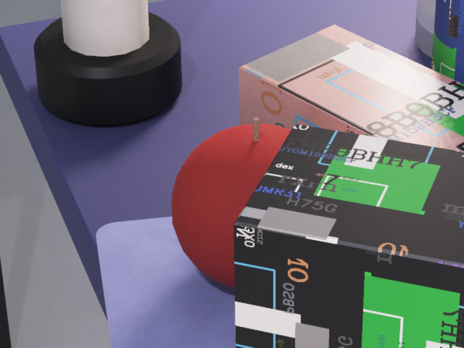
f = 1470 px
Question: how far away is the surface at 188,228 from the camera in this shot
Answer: 61.8 cm

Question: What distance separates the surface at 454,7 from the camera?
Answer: 65.4 cm

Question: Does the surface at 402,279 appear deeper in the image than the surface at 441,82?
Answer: no

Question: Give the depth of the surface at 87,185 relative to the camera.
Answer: 71.9 cm

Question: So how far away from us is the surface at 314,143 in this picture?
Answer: 45.2 cm

